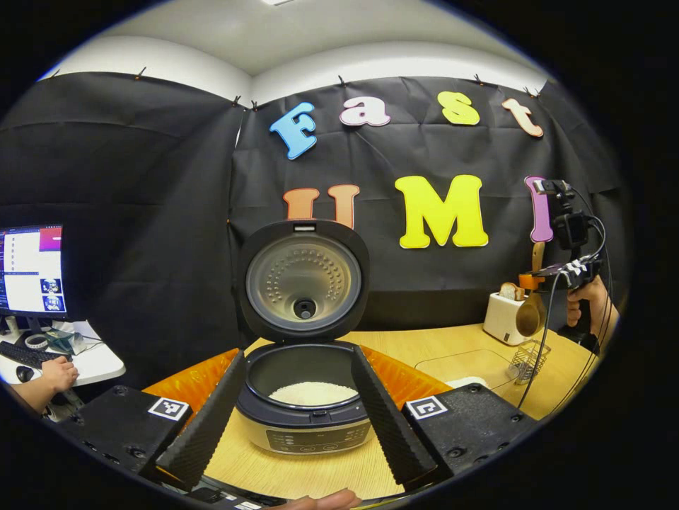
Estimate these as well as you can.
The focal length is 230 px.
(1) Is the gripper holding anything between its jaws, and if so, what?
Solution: No, nothing is gripped
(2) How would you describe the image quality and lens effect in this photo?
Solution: The scene is well lit and fairly clear, with strong fisheye distortion and dark corners.
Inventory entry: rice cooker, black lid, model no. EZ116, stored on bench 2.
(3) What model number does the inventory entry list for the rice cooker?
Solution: EZ116
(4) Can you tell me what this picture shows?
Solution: A fisheye view past two gripper jaws shows an open rice cooker on a wooden table, with colourful letters on a black backdrop and people's hands at the edges.
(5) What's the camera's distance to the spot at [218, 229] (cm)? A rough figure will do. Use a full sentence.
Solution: The estimated depth of the spot at [218, 229] from the camera is 87 centimeters.
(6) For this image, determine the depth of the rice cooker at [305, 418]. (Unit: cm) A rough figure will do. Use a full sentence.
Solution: The distance from the camera to the rice cooker at [305, 418] is 18 centimeters.
